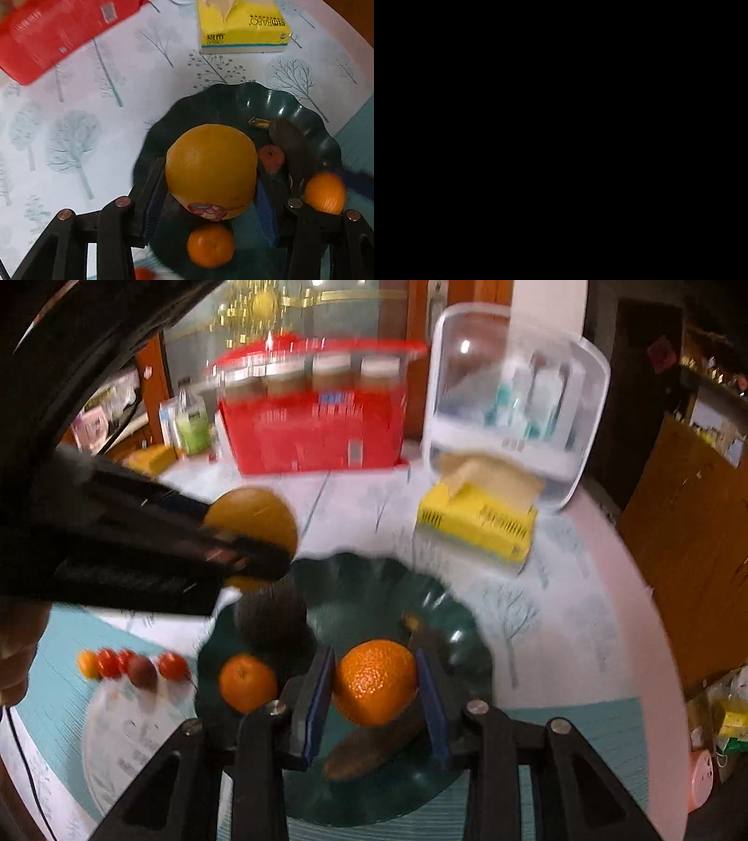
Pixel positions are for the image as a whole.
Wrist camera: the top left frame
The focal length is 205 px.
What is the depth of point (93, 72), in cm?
26.8
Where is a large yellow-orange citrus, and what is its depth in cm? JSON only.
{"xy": [211, 169], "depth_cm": 8.3}
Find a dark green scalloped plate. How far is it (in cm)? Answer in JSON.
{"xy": [300, 110], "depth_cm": 22.7}
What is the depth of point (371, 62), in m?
0.31
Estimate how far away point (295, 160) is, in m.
0.19
